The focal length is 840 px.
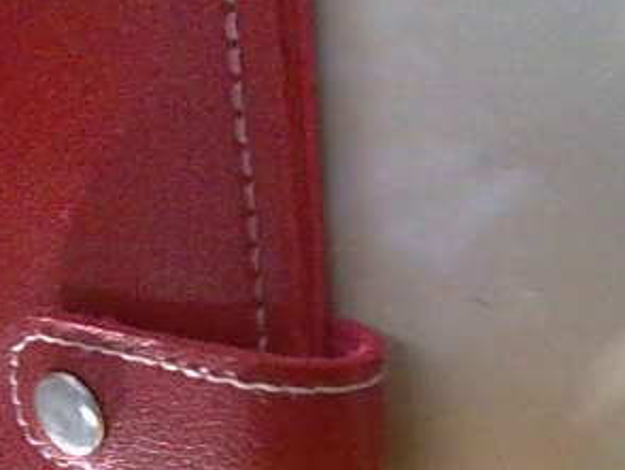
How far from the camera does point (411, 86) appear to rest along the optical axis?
0.249 feet

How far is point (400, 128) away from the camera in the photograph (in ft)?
0.254

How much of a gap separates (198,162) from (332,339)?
0.070 ft

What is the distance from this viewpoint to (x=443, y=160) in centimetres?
7.6

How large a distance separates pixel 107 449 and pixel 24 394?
1.3 cm

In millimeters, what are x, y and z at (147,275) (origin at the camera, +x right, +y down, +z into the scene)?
(-17, 4, 83)

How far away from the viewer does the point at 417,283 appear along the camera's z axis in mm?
80

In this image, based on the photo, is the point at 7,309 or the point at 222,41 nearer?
the point at 222,41

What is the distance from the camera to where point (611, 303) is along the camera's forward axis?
2.76 inches

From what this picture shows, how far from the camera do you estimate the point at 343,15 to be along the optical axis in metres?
0.078

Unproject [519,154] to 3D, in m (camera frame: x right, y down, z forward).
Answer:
(0.017, -0.006, 0.072)

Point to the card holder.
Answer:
(66, 252)

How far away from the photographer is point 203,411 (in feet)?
0.256

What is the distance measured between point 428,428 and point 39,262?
4.5 centimetres

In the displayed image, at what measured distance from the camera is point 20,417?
0.308 feet
